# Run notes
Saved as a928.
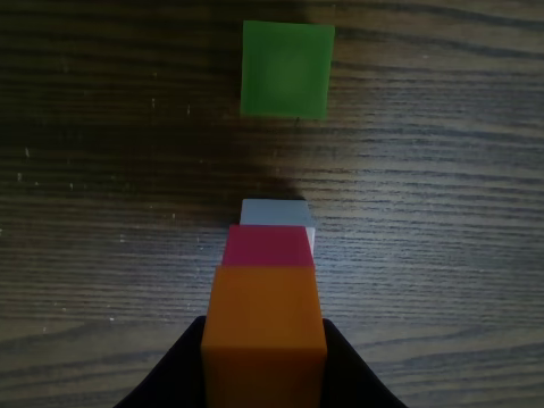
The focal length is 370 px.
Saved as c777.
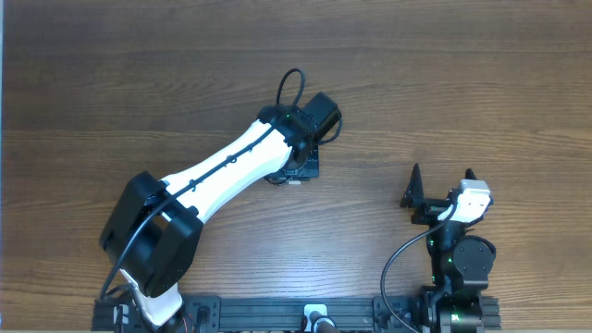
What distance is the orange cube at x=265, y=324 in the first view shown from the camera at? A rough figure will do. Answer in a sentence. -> The photo places the orange cube at x=265, y=324 in the first view shown at a depth of 8 cm.
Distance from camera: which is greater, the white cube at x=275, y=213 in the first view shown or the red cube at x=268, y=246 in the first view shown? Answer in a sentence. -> Of the two, the white cube at x=275, y=213 in the first view shown and the red cube at x=268, y=246 in the first view shown, the farther is the white cube.
